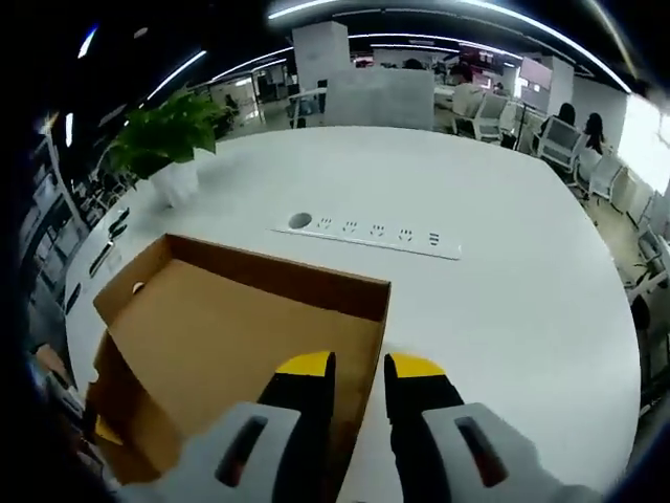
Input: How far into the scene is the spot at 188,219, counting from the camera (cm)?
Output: 40.6
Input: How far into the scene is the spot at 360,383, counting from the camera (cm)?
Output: 13.5
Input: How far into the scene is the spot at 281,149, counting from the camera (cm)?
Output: 61.6
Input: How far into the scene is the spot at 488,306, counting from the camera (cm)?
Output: 22.5
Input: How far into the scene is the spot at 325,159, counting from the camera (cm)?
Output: 51.9
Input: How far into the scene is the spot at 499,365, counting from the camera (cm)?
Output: 17.6
